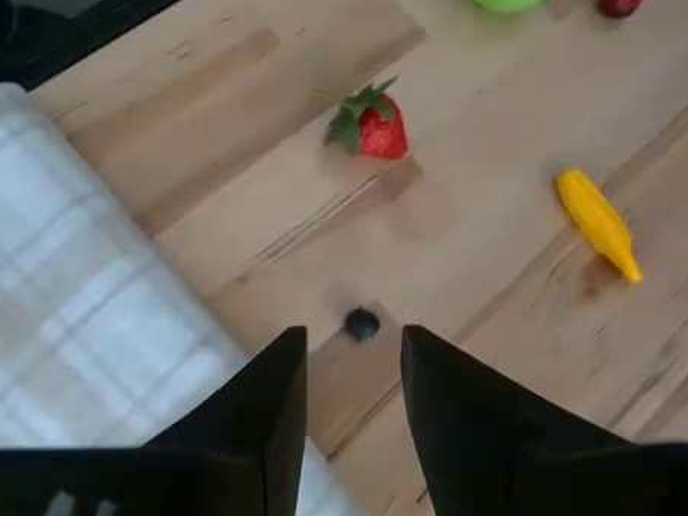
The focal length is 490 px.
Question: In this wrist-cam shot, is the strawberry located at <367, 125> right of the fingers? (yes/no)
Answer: Yes.

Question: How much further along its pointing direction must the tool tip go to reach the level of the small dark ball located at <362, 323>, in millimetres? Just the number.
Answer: 101

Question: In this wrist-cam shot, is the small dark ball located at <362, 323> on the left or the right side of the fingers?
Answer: right

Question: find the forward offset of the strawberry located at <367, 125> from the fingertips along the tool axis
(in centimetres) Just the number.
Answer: 13.4

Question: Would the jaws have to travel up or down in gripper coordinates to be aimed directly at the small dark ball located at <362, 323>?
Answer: down

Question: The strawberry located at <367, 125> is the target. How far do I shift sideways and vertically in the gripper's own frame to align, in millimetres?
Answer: right by 13, up by 35

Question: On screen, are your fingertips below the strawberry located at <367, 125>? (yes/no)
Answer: Yes.

